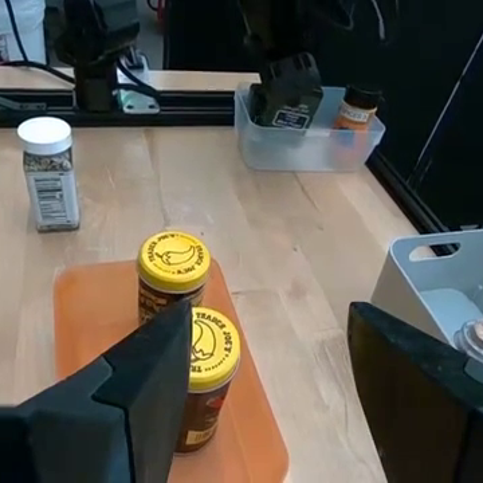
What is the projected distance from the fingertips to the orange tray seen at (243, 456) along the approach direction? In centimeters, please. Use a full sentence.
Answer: Ignoring sideways offset, the orange tray seen at (243, 456) is ahead of the fingertips along the approach axis by 14.2 cm.
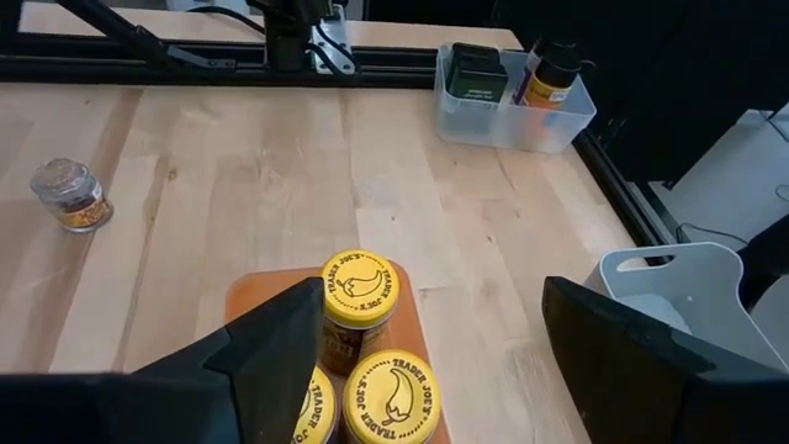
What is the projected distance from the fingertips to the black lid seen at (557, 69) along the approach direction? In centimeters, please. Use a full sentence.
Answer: Ignoring sideways offset, the black lid seen at (557, 69) is ahead of the fingertips along the approach axis by 36.7 cm.
